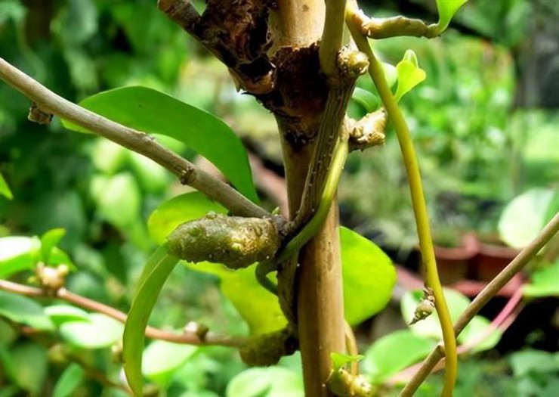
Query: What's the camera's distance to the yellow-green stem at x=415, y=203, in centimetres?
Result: approximately 39.7 cm
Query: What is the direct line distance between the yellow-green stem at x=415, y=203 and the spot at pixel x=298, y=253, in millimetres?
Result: approximately 48 mm
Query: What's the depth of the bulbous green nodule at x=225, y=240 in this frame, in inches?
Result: approximately 14.3 in
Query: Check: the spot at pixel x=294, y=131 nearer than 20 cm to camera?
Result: no
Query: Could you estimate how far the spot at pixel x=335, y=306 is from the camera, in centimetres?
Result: approximately 41.5 cm
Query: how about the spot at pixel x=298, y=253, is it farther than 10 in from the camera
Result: yes
